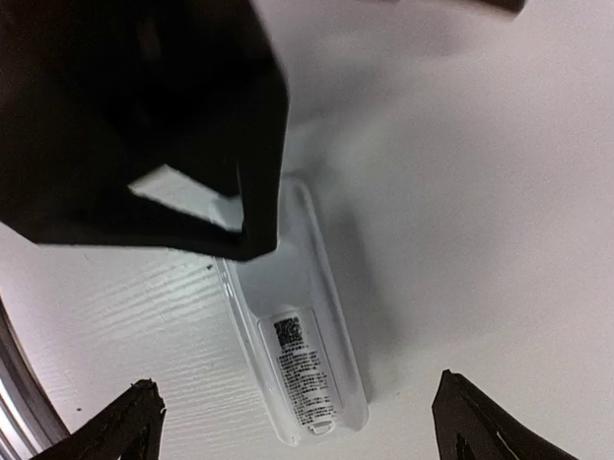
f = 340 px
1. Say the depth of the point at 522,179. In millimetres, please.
166 mm, roughly.
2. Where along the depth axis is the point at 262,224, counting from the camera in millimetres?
The camera is 102 mm from the point at 262,224.
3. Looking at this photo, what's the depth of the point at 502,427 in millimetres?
About 61 mm.
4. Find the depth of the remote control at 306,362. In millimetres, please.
143 mm or so.
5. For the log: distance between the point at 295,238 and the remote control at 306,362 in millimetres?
56 mm
